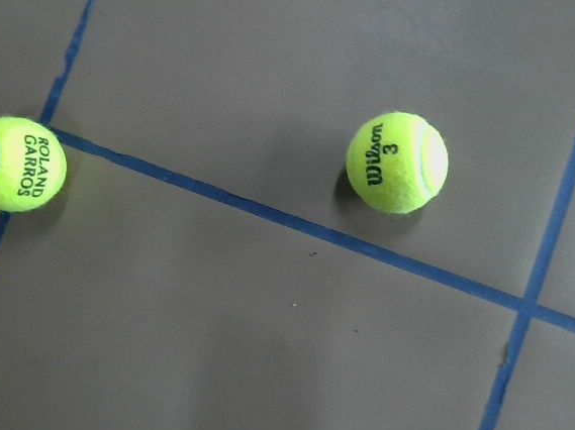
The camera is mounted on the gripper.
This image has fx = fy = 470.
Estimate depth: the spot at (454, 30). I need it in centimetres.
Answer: 35.9 cm or so.
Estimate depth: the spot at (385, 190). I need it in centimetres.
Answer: 29.8 cm or so.
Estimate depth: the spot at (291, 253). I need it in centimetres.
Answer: 35.9 cm or so.
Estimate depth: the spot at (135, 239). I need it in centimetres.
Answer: 37.0 cm or so.
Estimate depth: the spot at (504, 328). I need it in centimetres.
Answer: 34.1 cm or so.
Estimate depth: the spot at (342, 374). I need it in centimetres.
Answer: 34.9 cm or so.
